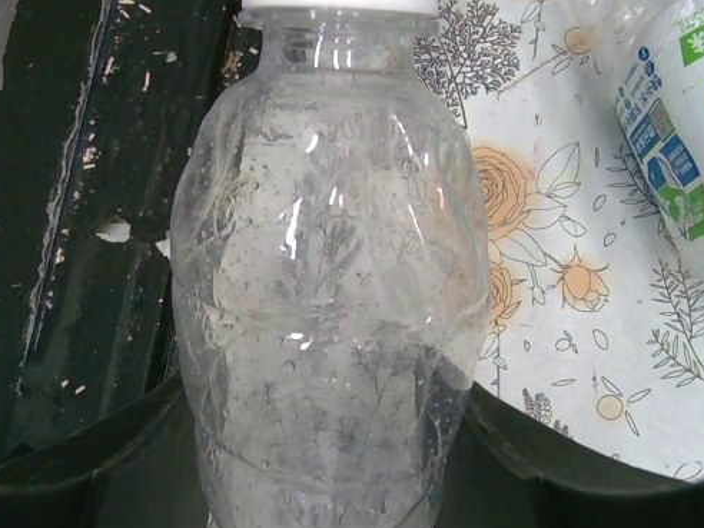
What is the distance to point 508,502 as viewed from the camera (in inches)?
2.89

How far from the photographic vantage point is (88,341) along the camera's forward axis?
254 mm

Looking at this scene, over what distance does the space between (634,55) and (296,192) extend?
0.16 metres

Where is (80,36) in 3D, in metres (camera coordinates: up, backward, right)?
(0.116, -0.285, -0.139)

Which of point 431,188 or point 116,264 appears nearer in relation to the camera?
point 431,188

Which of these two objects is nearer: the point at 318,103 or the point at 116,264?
the point at 318,103

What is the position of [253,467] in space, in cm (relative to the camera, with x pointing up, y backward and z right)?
(-3.2, -8.7, -1.5)

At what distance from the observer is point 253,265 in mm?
82

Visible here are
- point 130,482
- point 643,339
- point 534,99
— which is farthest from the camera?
point 534,99

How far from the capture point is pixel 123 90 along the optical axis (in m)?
0.28

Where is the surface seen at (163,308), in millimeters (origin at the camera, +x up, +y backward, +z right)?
(-20, -254, -86)

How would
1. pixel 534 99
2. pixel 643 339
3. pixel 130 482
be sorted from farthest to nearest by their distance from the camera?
pixel 534 99, pixel 643 339, pixel 130 482

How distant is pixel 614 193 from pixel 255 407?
193mm

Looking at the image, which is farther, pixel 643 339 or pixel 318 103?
pixel 643 339

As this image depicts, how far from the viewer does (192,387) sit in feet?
0.31

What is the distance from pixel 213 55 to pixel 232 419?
0.768 ft

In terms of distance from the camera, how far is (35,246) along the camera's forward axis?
10.41 inches

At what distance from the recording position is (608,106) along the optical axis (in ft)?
0.77

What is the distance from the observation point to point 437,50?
9.94 inches

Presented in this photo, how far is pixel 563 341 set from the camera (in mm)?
219

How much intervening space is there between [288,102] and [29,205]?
0.778ft

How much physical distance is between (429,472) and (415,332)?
27 millimetres
